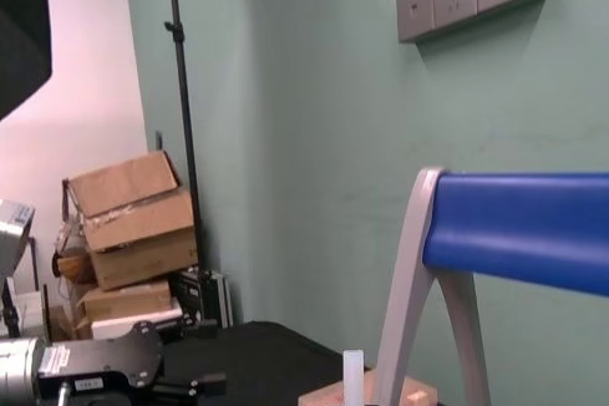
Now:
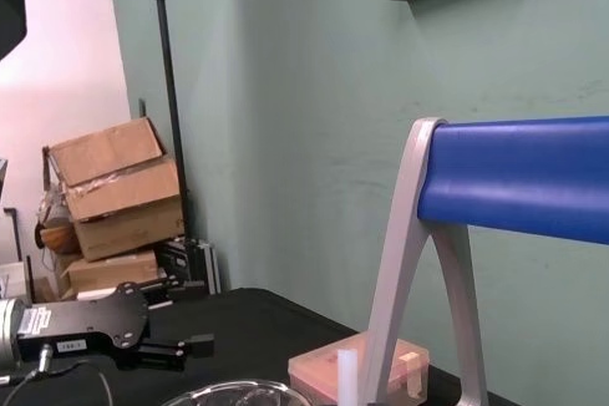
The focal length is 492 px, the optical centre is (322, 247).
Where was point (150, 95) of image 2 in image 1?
[166, 129]
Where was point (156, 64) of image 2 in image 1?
[173, 99]
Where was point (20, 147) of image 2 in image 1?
[41, 179]
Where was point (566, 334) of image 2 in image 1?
[576, 371]
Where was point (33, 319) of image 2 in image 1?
[52, 358]
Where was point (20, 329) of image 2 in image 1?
[41, 367]
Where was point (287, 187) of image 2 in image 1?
[298, 220]
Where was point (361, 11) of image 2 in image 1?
[371, 53]
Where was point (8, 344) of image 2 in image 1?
[29, 382]
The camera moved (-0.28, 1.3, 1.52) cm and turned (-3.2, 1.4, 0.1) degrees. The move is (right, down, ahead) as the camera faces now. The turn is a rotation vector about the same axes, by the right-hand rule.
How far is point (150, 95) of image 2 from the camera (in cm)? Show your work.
Match in image 1: (166, 129)
Lens distortion: small
With the camera's turn undone = (166, 129) rotated by (3.2, -1.4, -0.1) degrees = (150, 99)
Shift in y = 99 - 95 = 4 px, too small to triangulate
Estimated depth ≈ 213.0 cm
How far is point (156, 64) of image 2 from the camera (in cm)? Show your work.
Match in image 1: (173, 99)
Lens distortion: small
With the camera's turn undone = (173, 99) rotated by (3.2, -1.4, -0.1) degrees = (157, 67)
Shift in y = 67 - 64 = 3 px, too small to triangulate
Estimated depth ≈ 199.8 cm
